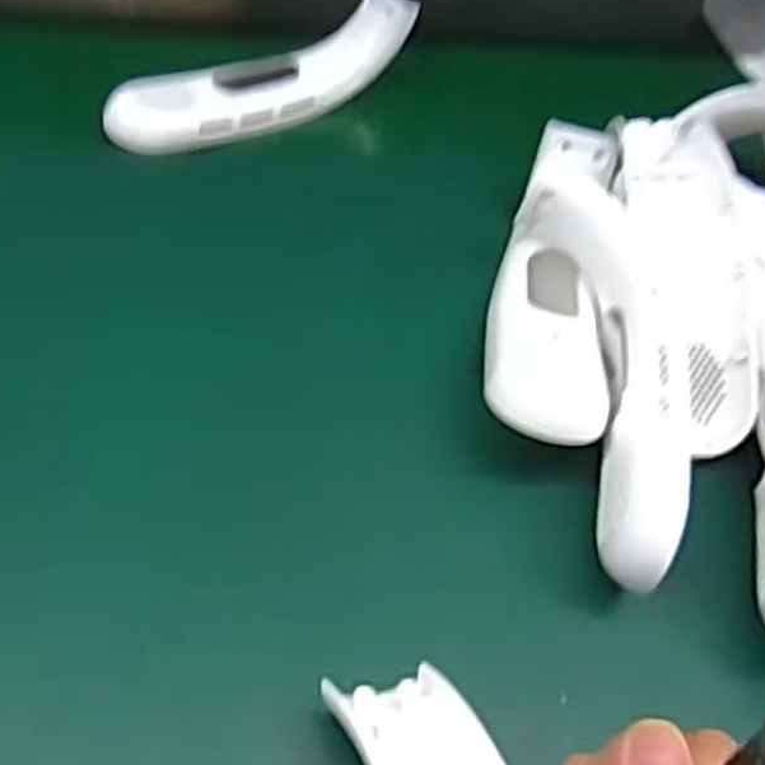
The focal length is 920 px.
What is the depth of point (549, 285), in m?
0.428
